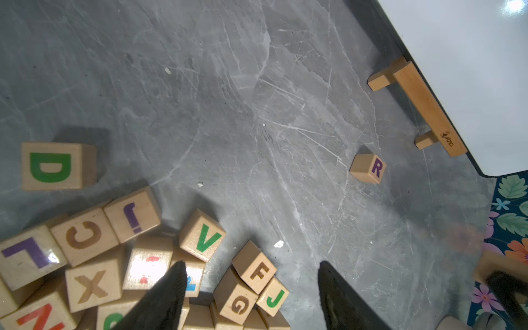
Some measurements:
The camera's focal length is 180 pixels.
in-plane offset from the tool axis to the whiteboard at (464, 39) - right 24.5 cm, up 11.4 cm
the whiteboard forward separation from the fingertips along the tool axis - 19.3 cm
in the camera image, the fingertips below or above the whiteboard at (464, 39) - below
